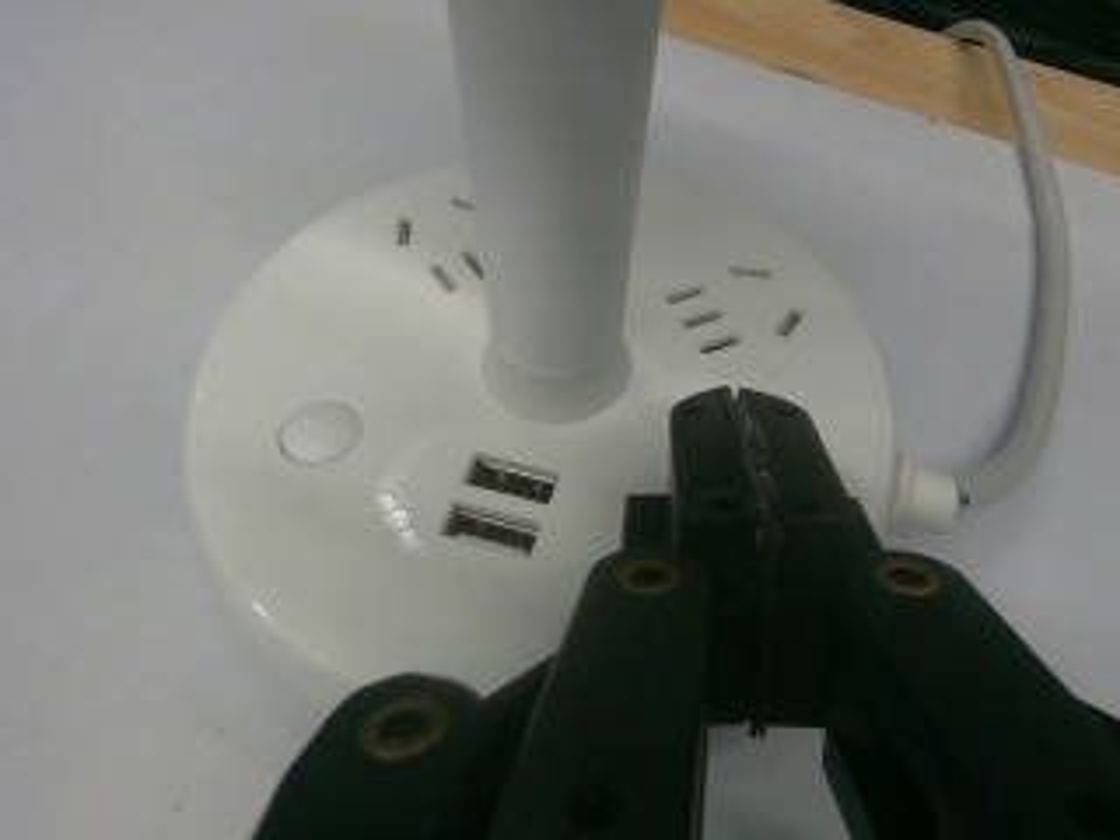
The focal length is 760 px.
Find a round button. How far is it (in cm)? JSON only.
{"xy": [320, 428], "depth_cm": 11.7}
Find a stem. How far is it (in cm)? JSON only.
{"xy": [554, 194], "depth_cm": 8.9}
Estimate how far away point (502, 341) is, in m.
0.116
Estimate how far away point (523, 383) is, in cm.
11.9
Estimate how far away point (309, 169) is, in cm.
19.4
